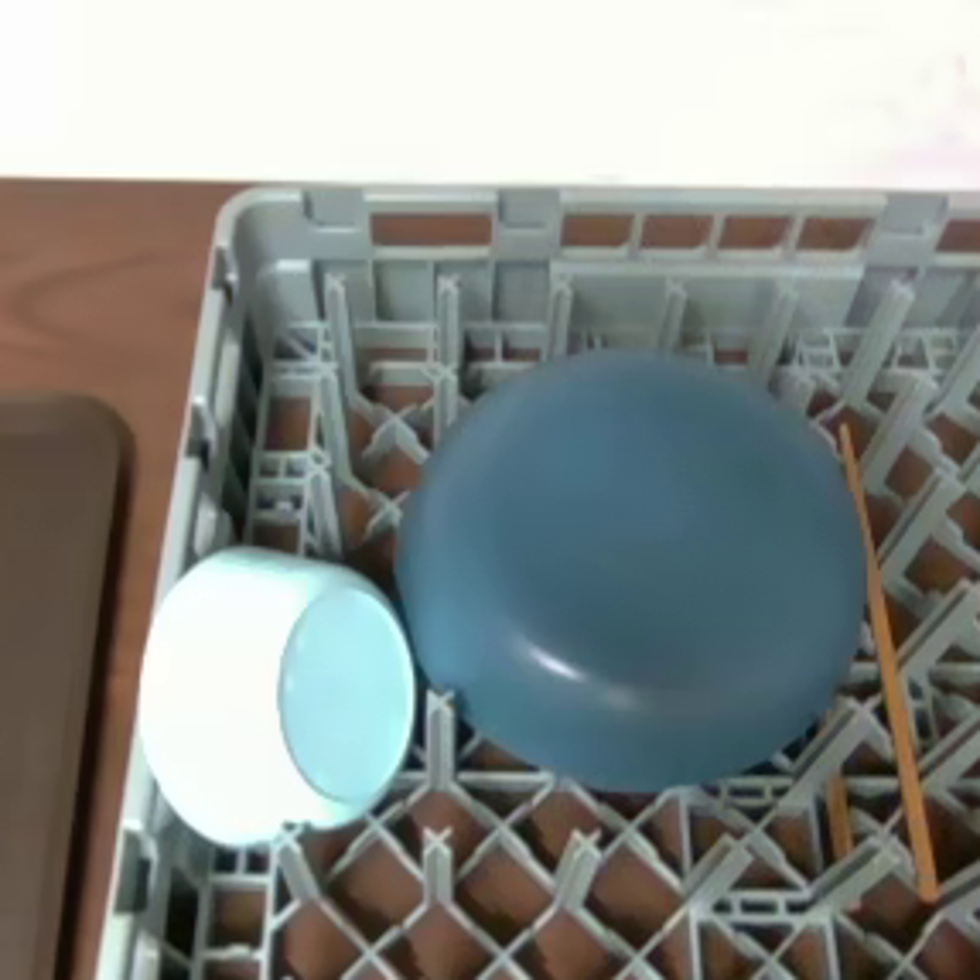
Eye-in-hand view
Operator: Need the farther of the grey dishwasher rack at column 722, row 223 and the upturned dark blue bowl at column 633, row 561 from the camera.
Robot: grey dishwasher rack
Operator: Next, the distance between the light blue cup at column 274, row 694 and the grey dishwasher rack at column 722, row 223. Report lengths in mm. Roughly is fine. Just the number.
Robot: 338
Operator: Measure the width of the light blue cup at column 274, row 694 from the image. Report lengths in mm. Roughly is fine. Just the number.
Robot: 109
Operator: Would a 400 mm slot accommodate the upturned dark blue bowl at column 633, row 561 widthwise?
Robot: yes
